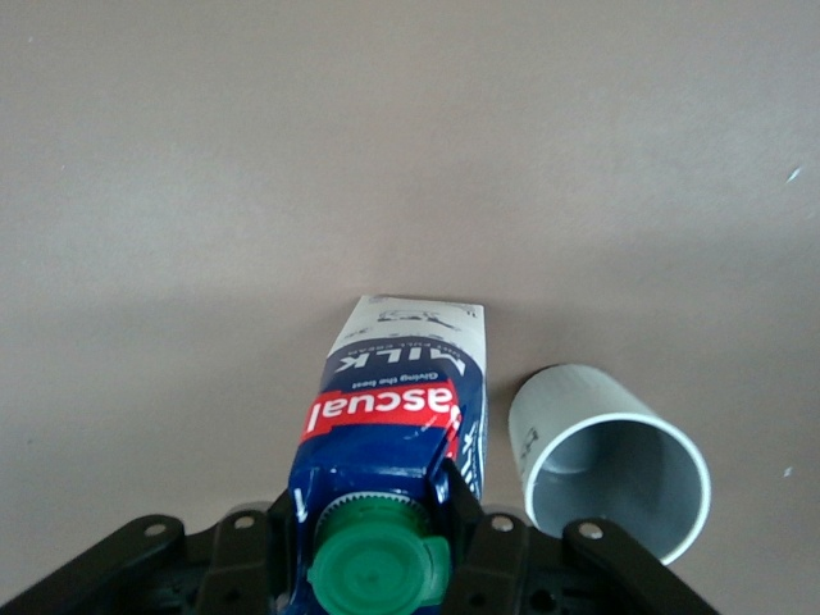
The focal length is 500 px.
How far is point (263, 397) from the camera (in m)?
0.334
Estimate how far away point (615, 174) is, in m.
0.293
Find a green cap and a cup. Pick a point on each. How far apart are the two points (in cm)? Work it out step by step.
Green cap: pixel (379, 564), depth ≈ 12.2 cm
Cup: pixel (596, 455), depth ≈ 31.9 cm
Offset in the image plane ≈ 13.0 cm
Depth offset = 31.9 − 12.2 = 19.7 cm
Distance = √(offset in the image plane² + depth offset²) = √(13.0² + 19.7²) = 23.6 cm
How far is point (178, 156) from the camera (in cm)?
31.2
